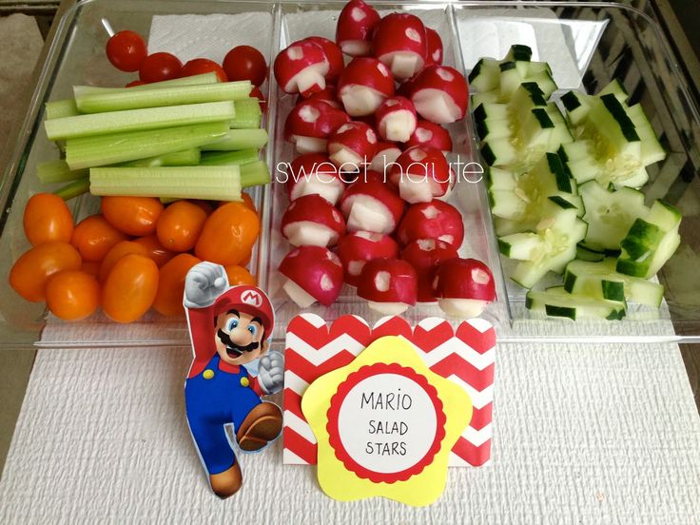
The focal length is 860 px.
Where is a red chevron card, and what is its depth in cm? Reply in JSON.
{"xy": [434, 350], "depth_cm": 36.9}
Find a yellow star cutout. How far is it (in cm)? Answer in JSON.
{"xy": [385, 425], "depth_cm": 35.8}
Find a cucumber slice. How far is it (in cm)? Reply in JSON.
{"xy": [573, 305], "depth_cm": 39.8}
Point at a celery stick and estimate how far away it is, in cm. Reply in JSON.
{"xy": [139, 120], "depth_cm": 42.7}
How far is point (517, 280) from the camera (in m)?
0.416
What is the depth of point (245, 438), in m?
0.361
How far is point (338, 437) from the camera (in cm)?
36.0
